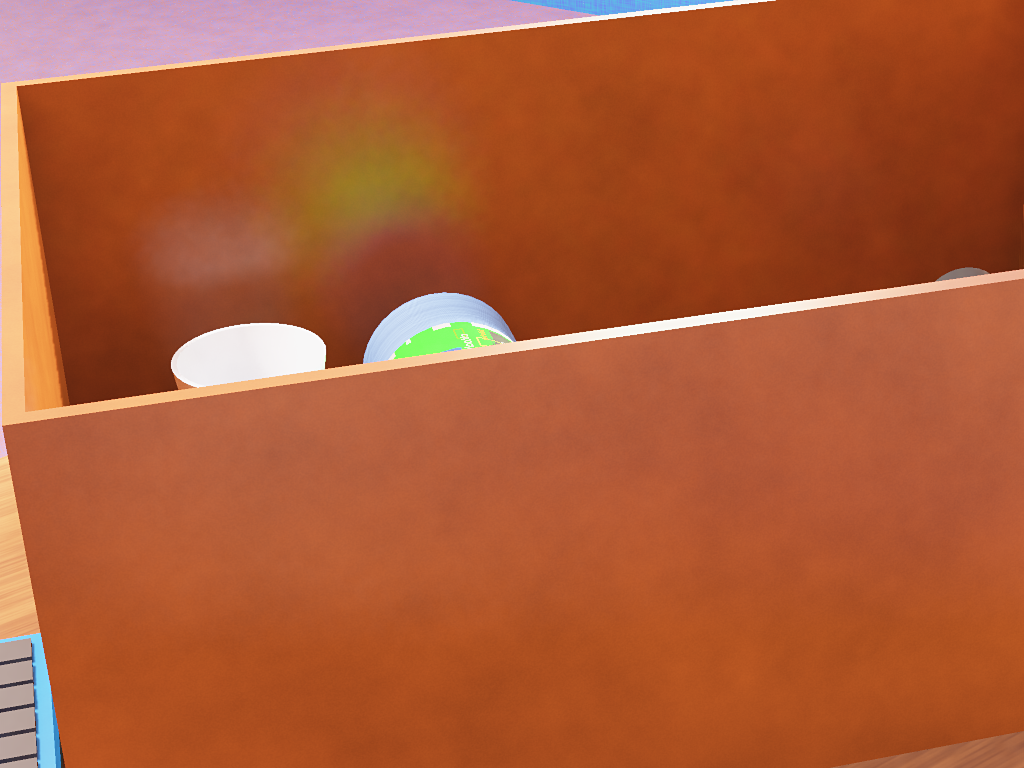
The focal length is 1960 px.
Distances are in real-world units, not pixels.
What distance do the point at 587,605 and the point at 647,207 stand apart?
1.368 ft

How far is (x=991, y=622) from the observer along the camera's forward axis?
830mm

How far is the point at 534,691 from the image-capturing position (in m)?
0.791

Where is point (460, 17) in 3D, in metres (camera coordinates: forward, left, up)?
(4.719, 0.124, 0.882)

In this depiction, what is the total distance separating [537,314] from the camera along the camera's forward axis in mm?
1160

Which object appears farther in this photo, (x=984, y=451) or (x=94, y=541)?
(x=984, y=451)

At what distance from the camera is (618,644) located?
0.790 m

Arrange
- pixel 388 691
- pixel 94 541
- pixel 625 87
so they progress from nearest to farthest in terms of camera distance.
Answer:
pixel 94 541 < pixel 388 691 < pixel 625 87

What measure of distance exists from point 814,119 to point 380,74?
0.851 ft

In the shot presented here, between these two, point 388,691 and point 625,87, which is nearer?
point 388,691

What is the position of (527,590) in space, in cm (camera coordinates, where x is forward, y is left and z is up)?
(76.9, -0.6, -8.1)

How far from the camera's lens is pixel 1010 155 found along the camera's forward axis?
1.187 m

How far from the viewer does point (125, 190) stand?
3.507 ft

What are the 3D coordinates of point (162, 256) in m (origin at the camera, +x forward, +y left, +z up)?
(1.090, 0.194, 0.071)

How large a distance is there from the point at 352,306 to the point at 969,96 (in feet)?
1.265

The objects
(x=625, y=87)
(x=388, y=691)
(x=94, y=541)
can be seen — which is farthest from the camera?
(x=625, y=87)

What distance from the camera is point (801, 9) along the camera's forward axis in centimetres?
111.4

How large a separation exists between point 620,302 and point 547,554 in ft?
1.394

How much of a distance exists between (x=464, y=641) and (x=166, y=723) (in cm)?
11.9

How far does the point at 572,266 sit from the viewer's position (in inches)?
45.33

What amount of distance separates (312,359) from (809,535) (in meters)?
0.367

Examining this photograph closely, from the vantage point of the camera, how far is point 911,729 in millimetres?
846
